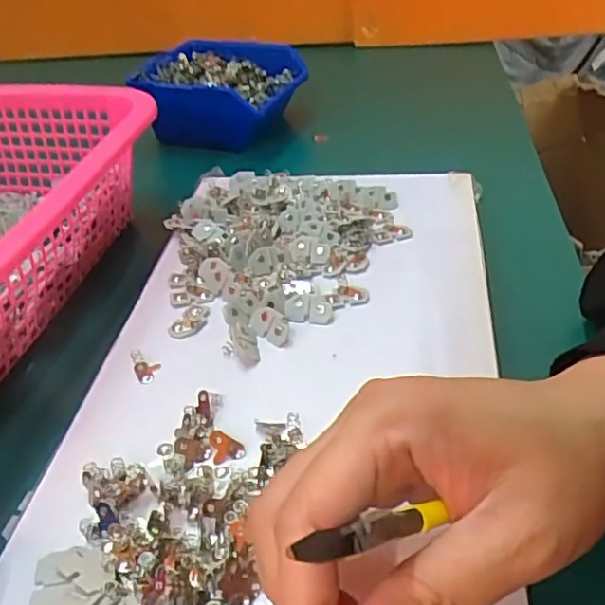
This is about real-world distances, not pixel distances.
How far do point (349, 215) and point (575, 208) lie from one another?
69.4 cm

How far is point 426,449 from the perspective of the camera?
176mm

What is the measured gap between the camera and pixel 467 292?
1.210ft

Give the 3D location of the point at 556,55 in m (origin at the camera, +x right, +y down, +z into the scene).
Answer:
(0.533, -0.519, 1.331)

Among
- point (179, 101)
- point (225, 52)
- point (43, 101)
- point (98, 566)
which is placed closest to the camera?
point (98, 566)

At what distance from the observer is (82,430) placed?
1.017ft

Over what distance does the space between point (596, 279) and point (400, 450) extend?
215 mm

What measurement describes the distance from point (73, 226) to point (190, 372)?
128mm

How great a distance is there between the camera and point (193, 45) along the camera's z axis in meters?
0.628

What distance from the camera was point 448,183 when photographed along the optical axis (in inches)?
17.88

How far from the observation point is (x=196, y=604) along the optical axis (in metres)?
0.228

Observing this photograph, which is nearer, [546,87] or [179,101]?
[179,101]

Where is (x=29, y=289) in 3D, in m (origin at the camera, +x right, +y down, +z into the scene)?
(-0.154, -0.007, 0.357)

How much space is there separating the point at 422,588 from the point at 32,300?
28.7cm

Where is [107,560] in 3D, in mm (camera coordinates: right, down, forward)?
(-76, 101, 247)

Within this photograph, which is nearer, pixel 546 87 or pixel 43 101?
pixel 43 101

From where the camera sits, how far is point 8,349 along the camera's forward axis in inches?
13.92

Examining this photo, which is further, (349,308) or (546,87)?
(546,87)

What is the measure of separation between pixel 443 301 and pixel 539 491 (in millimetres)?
203

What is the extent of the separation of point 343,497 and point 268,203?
297mm

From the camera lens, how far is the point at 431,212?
0.428 metres

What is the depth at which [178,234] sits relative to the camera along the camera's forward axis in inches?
16.56

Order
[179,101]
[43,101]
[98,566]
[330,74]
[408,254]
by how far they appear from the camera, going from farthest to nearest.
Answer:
[330,74]
[179,101]
[43,101]
[408,254]
[98,566]
